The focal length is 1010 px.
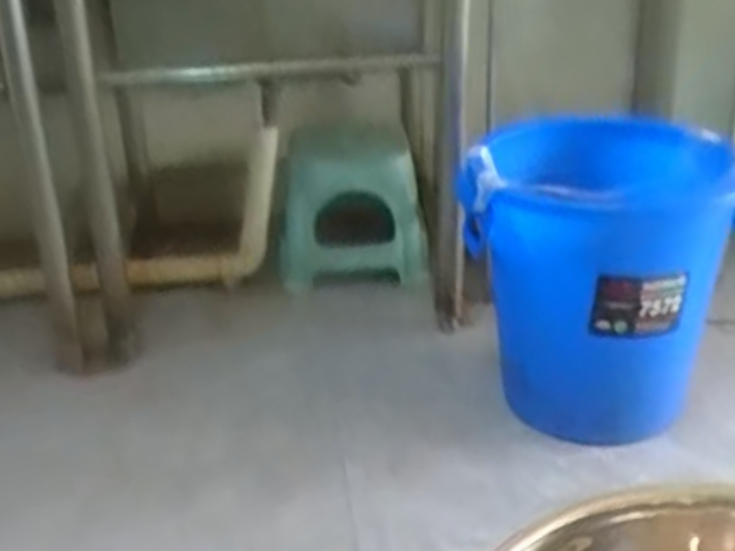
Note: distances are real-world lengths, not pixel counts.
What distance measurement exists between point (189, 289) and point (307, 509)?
782mm

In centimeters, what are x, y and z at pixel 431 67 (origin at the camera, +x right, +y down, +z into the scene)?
(9.9, -32.4, 156.8)

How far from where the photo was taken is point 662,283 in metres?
1.36

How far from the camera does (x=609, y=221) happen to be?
50.92 inches

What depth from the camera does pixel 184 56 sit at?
1553 mm

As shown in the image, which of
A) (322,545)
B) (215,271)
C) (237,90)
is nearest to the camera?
(322,545)

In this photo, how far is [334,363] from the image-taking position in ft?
5.70

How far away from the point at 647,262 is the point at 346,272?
78.4 cm

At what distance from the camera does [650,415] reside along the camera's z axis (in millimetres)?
1524

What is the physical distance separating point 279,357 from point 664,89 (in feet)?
3.57

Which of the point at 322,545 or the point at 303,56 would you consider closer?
the point at 322,545

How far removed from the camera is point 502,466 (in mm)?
1510

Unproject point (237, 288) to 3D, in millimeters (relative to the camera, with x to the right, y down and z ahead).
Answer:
(-269, 26, 2095)

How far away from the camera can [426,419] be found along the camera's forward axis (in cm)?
158.2

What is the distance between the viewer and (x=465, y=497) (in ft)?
4.78

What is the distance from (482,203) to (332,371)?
1.570 ft

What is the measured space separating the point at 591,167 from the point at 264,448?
64.1 centimetres

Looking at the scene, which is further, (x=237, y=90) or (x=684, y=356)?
(x=237, y=90)

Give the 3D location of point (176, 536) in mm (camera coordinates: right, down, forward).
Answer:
(-272, 371, 1443)

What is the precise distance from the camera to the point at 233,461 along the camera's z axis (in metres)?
1.48

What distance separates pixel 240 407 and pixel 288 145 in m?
0.50

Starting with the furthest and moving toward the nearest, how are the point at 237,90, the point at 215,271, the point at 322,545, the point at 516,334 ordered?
the point at 215,271
the point at 237,90
the point at 516,334
the point at 322,545

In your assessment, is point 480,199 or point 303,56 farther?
point 303,56
